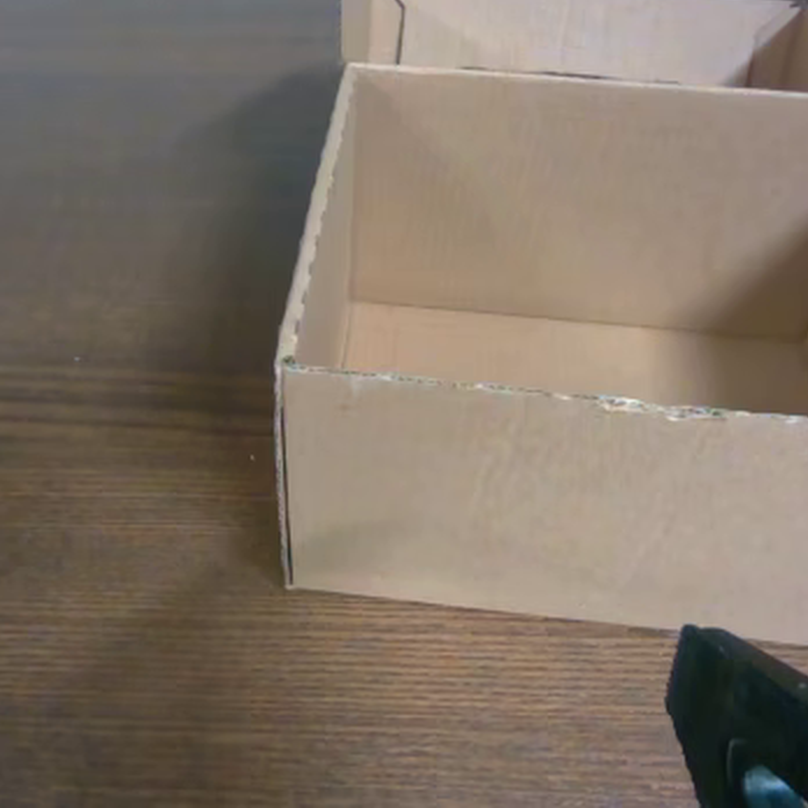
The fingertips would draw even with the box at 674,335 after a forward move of 216 millimetres.
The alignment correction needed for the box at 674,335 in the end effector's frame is 143 millimetres right and 36 millimetres down.
